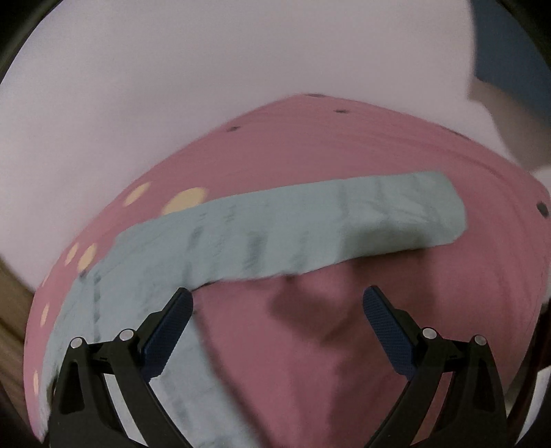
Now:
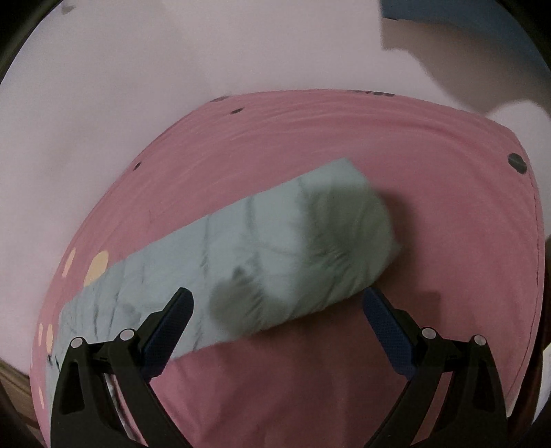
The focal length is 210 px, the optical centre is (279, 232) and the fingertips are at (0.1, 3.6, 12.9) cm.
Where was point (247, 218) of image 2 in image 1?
[377, 189]
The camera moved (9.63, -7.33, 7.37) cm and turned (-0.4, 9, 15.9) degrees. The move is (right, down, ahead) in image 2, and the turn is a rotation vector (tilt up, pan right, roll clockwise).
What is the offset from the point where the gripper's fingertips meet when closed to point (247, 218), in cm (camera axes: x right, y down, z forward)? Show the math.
Match in image 1: (377, 189)
Lens distortion: too large to triangulate
Estimated depth ≈ 19.0 cm
Right of the camera = (x − centre x) × depth ÷ focal length = (247 − 279) × 19.0 ÷ 210 = -2.9 cm
Down from the camera = (y − centre y) × depth ÷ focal length = (218 − 232) × 19.0 ÷ 210 = -1.3 cm
Offset = (right, down, depth) − fingertips = (-2.9, -1.3, 19.0) − (0.1, 3.6, 12.9) = (-3.0, -4.9, 6.1) cm
If I closed now, would that point be between the fingertips? no
